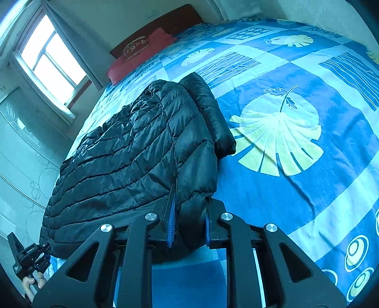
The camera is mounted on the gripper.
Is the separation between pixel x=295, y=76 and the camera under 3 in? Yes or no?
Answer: No
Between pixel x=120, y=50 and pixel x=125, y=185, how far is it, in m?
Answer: 1.889 m
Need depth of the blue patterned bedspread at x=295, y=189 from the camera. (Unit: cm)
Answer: 10.5 cm
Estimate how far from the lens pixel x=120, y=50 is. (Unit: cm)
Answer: 130.3 cm
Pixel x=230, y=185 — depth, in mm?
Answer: 144 mm
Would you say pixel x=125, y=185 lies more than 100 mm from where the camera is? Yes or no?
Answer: Yes
